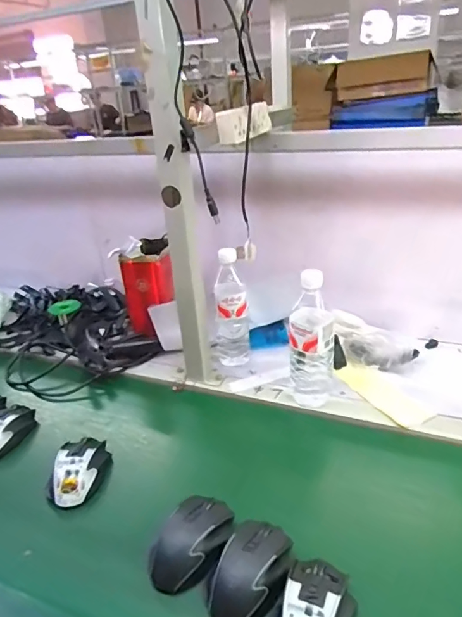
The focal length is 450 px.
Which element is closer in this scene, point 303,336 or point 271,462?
point 303,336

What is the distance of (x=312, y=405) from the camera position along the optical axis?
744 mm

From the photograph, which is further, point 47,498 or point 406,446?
point 406,446

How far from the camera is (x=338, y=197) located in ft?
2.965

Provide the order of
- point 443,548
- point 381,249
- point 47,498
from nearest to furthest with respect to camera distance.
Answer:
point 47,498
point 443,548
point 381,249

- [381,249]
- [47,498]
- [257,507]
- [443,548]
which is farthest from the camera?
[381,249]

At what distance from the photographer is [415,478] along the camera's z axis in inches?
29.74

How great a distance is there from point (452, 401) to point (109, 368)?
0.608 m

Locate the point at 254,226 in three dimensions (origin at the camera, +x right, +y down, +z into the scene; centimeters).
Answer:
(4.7, -16.6, 91.3)

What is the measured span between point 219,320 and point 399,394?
336mm

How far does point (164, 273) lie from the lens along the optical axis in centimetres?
92.1

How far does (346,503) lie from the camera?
792 mm

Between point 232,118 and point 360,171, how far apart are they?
0.999ft

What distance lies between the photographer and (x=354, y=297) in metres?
0.959

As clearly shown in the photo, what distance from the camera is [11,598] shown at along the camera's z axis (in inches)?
20.12

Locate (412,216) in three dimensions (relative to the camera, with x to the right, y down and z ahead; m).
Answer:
(0.356, -0.181, 0.886)

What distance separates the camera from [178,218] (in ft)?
2.284

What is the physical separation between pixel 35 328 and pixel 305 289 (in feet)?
2.185

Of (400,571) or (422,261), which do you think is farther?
(422,261)

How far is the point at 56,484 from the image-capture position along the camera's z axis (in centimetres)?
60.7

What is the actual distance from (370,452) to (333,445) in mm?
65

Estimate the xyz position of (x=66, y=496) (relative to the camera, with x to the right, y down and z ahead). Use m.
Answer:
(-0.219, 0.250, 0.602)

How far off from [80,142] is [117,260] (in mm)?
796
